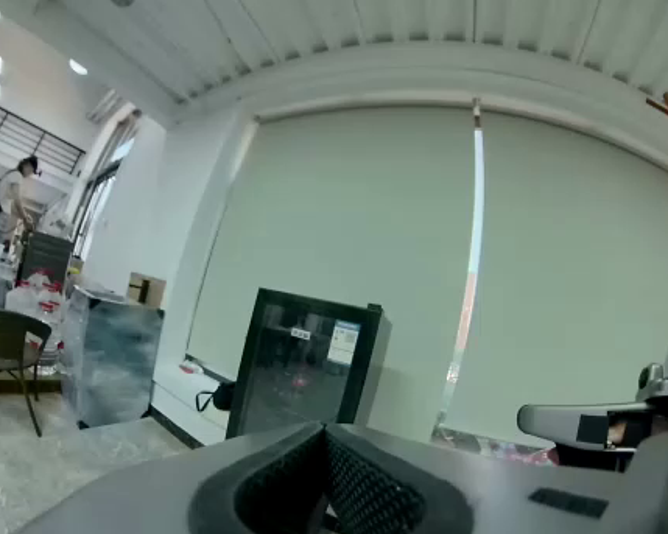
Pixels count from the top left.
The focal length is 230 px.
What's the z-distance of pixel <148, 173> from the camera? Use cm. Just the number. 205.5
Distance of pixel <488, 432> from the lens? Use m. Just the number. 0.836
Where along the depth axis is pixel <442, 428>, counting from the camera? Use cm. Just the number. 90.7
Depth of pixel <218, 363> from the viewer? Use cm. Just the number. 138.1
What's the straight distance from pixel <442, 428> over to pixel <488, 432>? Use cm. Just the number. 22.4
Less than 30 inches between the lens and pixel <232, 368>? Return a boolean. False
